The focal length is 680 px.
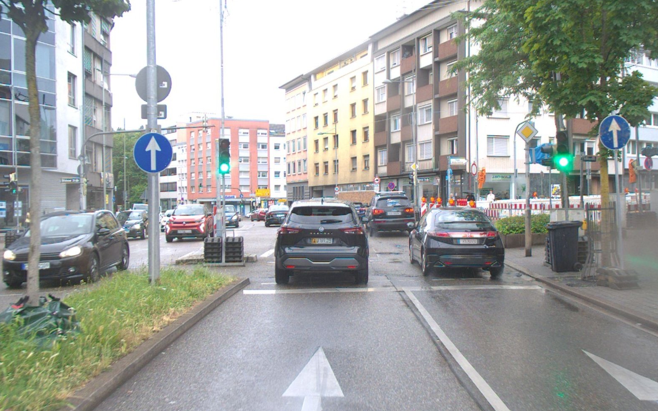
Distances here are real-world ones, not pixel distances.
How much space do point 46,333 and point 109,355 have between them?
0.57m

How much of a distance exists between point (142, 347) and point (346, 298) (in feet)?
16.7

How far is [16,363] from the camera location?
5.41 meters

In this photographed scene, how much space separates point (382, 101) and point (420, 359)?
60.7 meters

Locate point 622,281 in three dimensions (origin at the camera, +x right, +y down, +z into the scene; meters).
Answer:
(5.16, 1.28, 11.90)

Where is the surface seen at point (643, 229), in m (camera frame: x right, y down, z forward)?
(11.91, 0.88, 25.58)

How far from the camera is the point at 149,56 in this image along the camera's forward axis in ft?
34.9

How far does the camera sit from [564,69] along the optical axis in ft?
45.5

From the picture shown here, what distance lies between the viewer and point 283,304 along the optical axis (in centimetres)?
1048

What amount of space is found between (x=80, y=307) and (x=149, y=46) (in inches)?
189

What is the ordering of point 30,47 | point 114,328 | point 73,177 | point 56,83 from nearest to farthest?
point 30,47
point 114,328
point 56,83
point 73,177

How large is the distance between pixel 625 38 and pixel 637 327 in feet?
18.6

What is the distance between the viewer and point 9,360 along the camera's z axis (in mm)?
5401

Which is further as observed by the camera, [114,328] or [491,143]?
[491,143]

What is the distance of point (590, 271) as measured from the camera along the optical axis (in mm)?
13333

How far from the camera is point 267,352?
7.10 metres

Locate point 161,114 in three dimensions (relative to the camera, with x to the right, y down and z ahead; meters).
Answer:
(-2.64, -1.37, 10.71)

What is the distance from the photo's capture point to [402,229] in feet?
93.2

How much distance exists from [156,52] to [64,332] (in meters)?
5.67

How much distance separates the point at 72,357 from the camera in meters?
5.76

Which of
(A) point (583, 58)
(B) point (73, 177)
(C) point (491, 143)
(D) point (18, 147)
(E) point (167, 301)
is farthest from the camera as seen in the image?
(C) point (491, 143)

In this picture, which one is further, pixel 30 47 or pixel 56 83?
pixel 56 83

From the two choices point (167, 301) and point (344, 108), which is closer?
point (167, 301)
